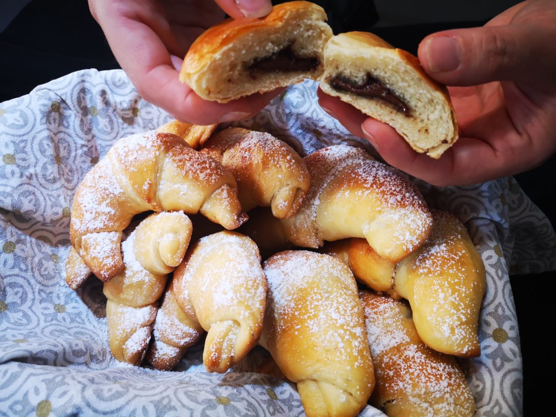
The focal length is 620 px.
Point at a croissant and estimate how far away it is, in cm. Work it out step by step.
Pixel: (354, 207)
Edges: (247, 223), (427, 208)
Size in pixels = √((427 - 247)² + (223 - 208)²) = 181 px
Real size ≈ 9.1 cm
Distance from the camera = focal length × real size / size in pixels = 620 × 9.1 / 181 = 31.2 cm
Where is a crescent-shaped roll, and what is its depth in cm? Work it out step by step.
Pixel: (146, 191)
Edges: (70, 226), (220, 164)
Size in pixels = √((220 - 70)² + (226 - 164)²) = 162 px
Real size ≈ 8.0 cm
Distance from the camera = focal length × real size / size in pixels = 620 × 8.0 / 162 = 30.6 cm
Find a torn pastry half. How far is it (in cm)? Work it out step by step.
Pixel: (390, 89)
Edges: (327, 42), (456, 139)
Size in pixels = √((456 - 327)² + (139 - 42)²) = 161 px
Real size ≈ 7.1 cm
Distance from the camera = focal length × real size / size in pixels = 620 × 7.1 / 161 = 27.3 cm
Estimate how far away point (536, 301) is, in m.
0.37
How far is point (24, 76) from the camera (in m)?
0.39
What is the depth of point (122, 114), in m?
0.35
